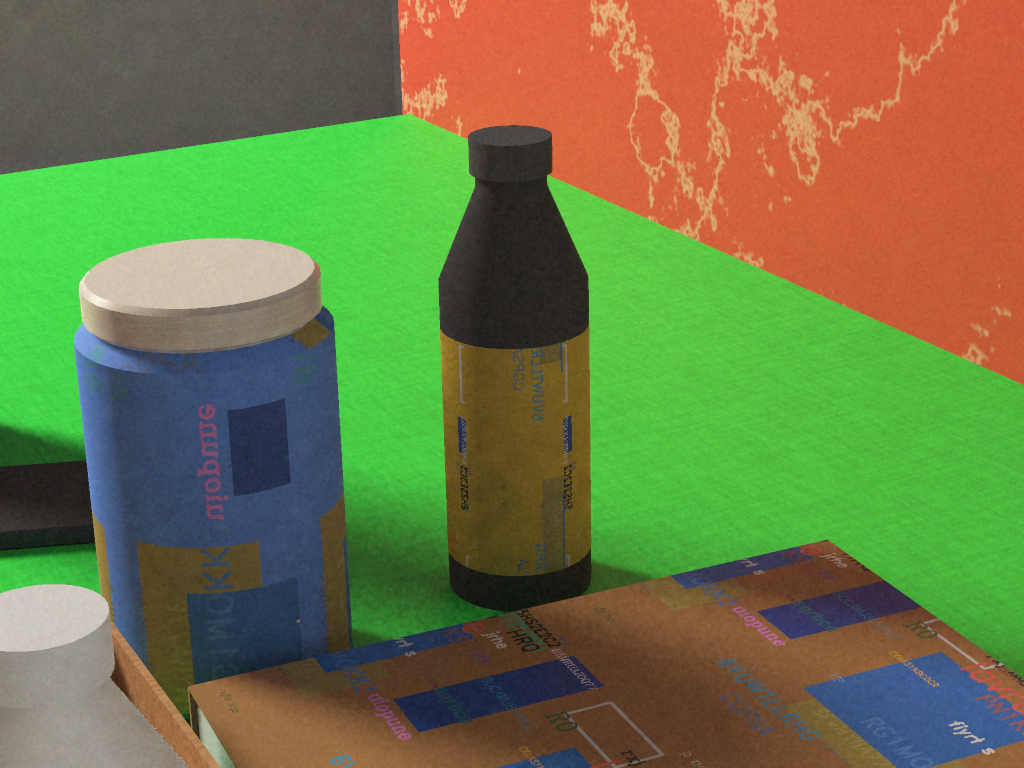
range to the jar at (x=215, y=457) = 642mm
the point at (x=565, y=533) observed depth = 747mm
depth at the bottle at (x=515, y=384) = 719mm
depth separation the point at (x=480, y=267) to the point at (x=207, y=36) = 1355mm
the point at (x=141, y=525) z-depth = 655mm
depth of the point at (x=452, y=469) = 747mm
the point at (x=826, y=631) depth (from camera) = 674mm
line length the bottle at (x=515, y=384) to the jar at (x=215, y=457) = 126mm
